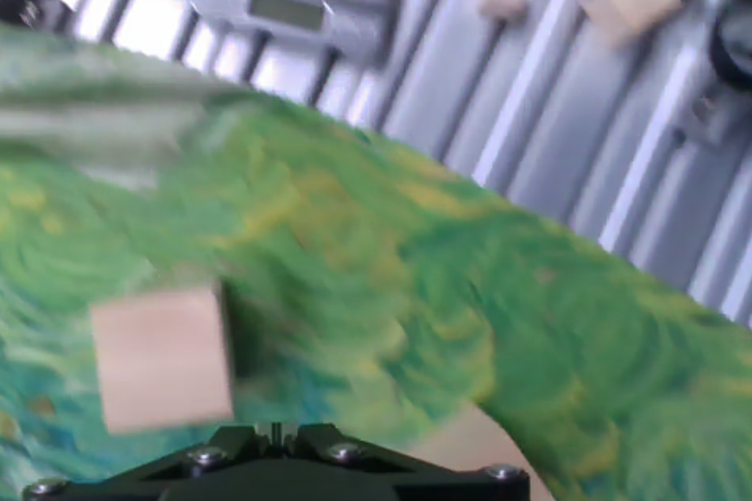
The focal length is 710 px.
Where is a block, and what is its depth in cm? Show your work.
Position in the image: (163, 357)
Edges: (154, 294), (172, 426)
Apparent size = sqrt((172 - 154)**2 + (426 - 294)**2) = 133 px
True size ~ 6.3 cm
Depth = focal length * true size / apparent size = 710 * 6.3 / 133 = 33.6 cm
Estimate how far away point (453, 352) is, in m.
0.403
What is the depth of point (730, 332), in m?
0.409
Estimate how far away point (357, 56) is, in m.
0.403
